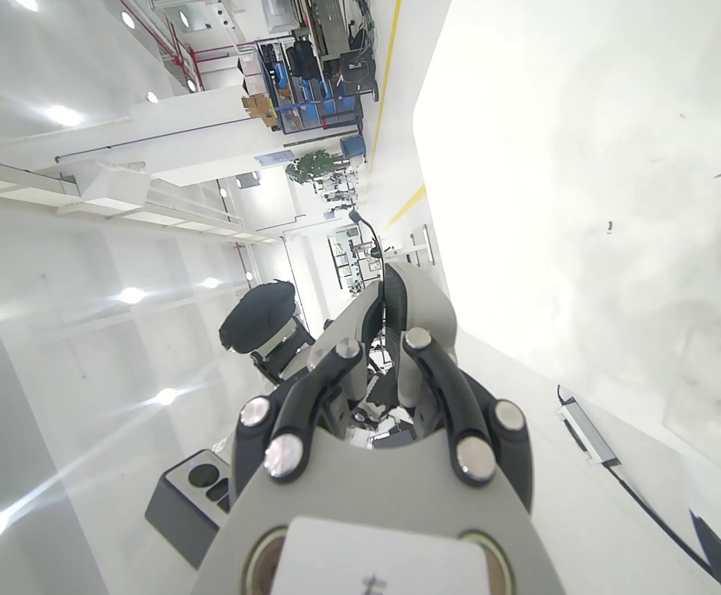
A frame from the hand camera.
the spot at pixel (149, 270) depth value (metres): 4.82
lens-to-spot at pixel (332, 20) distance (metres): 3.03
the spot at pixel (160, 239) camera depth (metres): 5.23
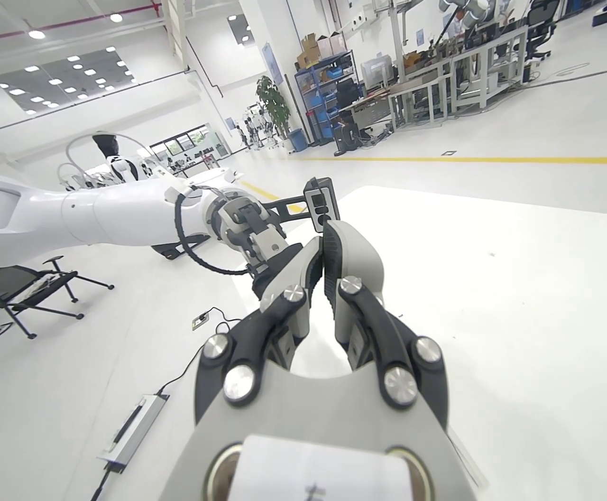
the spot at pixel (229, 30) depth value (metres): 5.42
lens-to-spot at pixel (226, 18) distance (metres): 5.32
the spot at pixel (414, 187) camera depth (metres): 2.11
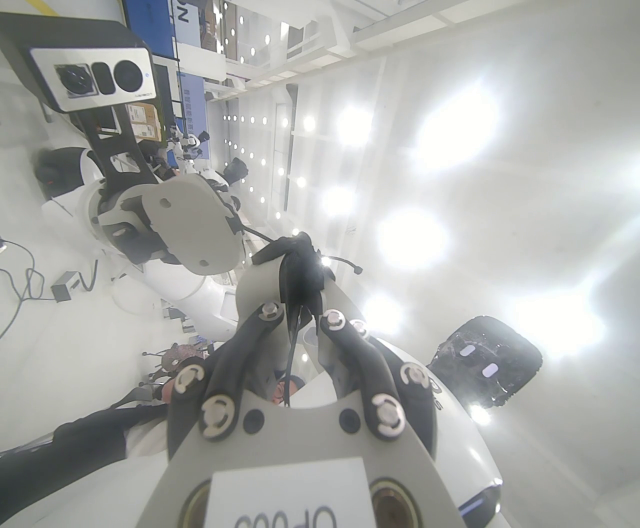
the spot at pixel (55, 464) depth value (metres): 0.64
lens-to-spot at pixel (97, 378) distance (metres): 1.89
the spot at pixel (285, 192) camera depth (metres): 6.07
